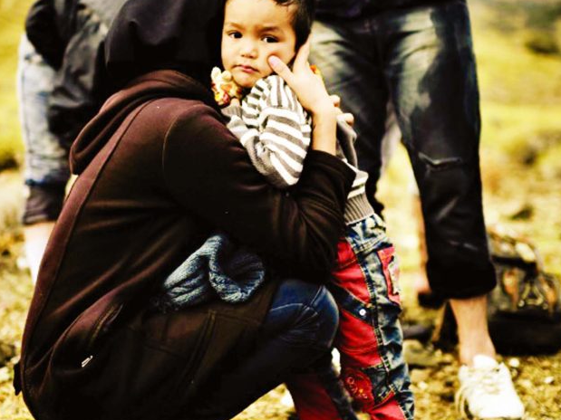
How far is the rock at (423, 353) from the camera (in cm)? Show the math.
Opposite edges: (404, 356), (438, 356)
Real size: about 16.4 cm
Size in pixels = 438 - 404 = 34 px
Focal length: about 630 px
Depth = focal length * real size / size in pixels = 630 * 16.4 / 34 = 303.9 cm
